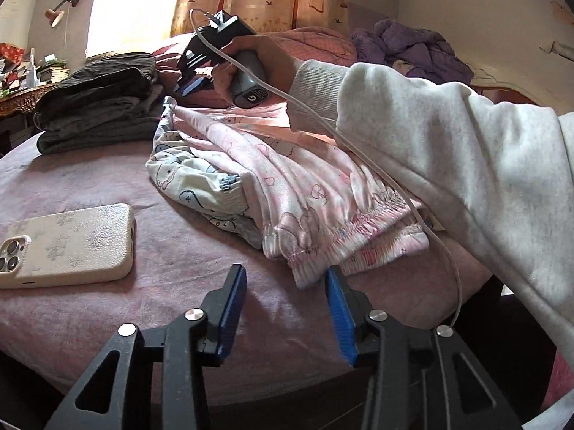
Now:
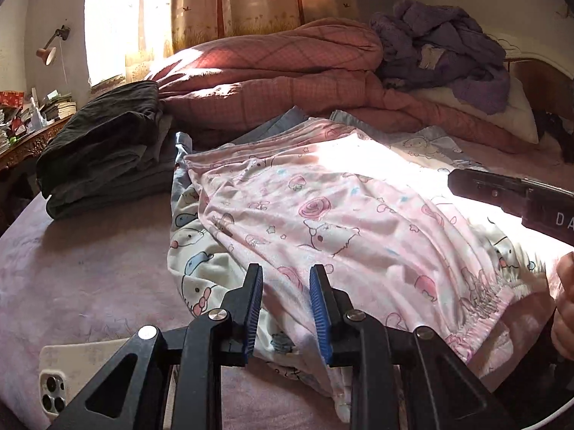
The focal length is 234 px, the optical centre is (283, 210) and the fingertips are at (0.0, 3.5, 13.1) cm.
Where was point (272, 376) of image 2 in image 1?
[213, 230]
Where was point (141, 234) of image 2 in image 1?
[122, 158]
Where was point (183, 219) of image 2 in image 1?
[161, 149]
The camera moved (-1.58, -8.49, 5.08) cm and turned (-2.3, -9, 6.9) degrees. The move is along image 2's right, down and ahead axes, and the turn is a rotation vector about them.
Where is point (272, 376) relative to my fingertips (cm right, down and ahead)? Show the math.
Same point in image 1: (213, 230)
Lens distortion: too large to triangulate
Depth ≈ 11.1 cm
Right of the camera ≈ -0.6 cm
Down from the camera ≈ 9.7 cm
Offset = (right, down, depth) - fingertips = (-0.6, 9.7, 11.1) - (0.0, 3.5, 13.1) = (-0.6, 6.2, -2.0) cm
If I closed now, would that point be between the fingertips? no
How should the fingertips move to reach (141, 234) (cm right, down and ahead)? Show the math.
Same point in image 1: (122, 158)
Lens distortion: too large to triangulate
Depth ≈ 23.5 cm
Right of the camera ≈ -16.6 cm
Down from the camera ≈ 2.8 cm
Offset = (right, down, depth) - fingertips = (-16.6, 2.8, 23.5) - (0.0, 3.5, 13.1) = (-16.6, -0.7, 10.4) cm
If I closed now, would that point be between the fingertips? no
